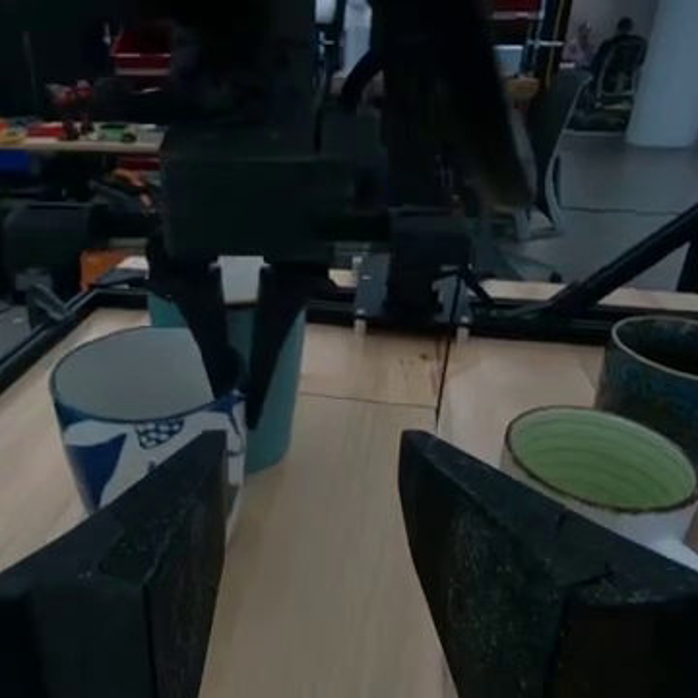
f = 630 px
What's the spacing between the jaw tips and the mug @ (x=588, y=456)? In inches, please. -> Approximately 11.2 in.
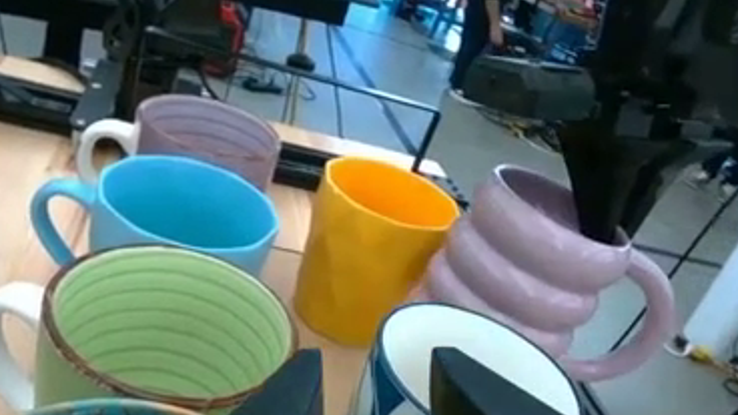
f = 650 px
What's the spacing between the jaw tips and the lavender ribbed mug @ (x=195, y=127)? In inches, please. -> Approximately 12.8 in.
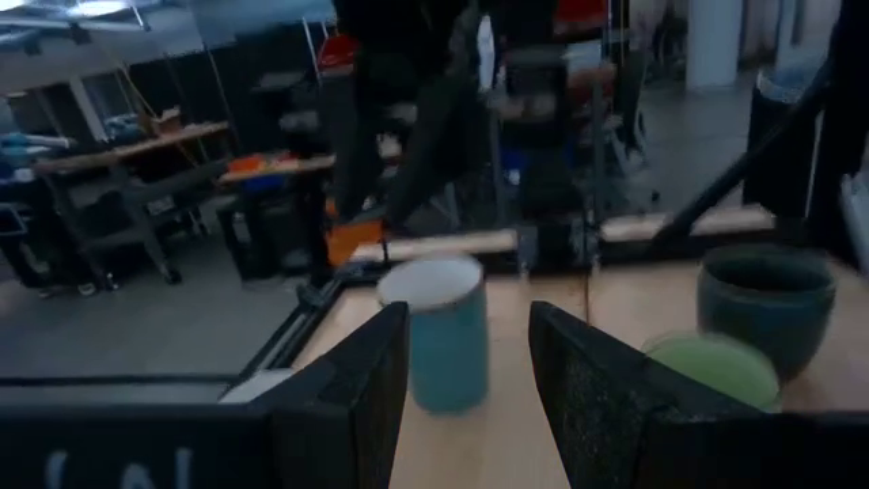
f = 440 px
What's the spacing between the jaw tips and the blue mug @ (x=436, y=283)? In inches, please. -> Approximately 10.3 in.
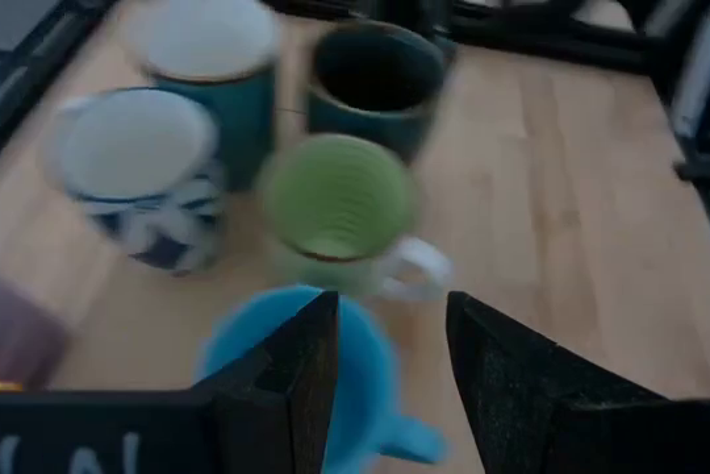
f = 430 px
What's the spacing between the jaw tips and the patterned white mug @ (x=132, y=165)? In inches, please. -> Approximately 6.9 in.
